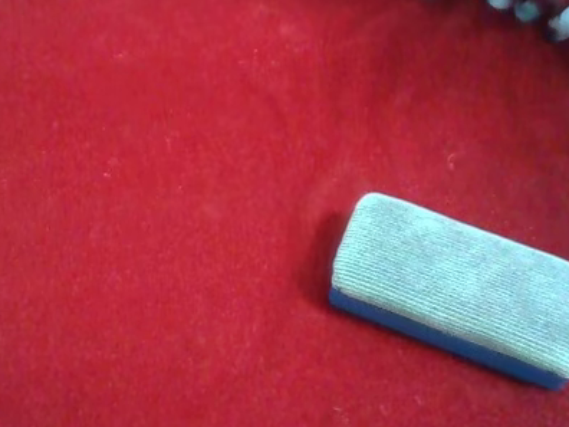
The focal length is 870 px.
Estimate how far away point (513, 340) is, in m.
0.38
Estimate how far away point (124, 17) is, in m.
0.51
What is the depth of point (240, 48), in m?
0.50
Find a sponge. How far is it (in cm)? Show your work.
Pixel: (466, 283)
Edges: (446, 349), (490, 233)
Size in the image = √((490 − 446)² + (349 − 233)²) = 124 px
Real size ≈ 5.7 cm
Depth = focal length × real size / size in the image = 870 × 5.7 / 124 = 40.0 cm
